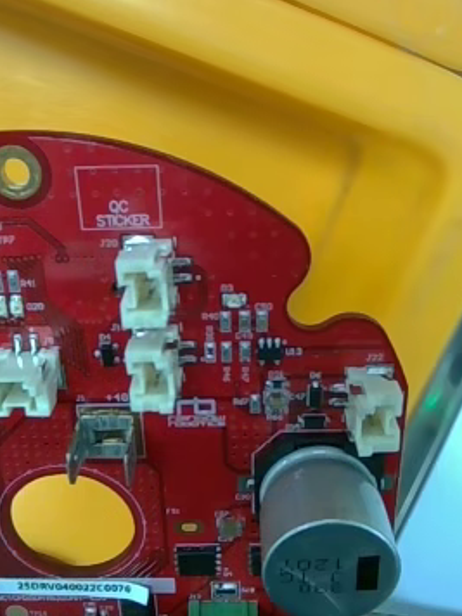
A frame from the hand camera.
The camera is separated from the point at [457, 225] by 5.7 in.
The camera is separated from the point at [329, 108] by 5.5 in.
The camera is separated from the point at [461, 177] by 5.6 in.
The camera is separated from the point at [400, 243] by 6.1 in.
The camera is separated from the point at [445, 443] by 9.4 in.
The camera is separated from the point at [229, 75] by 5.7 in.
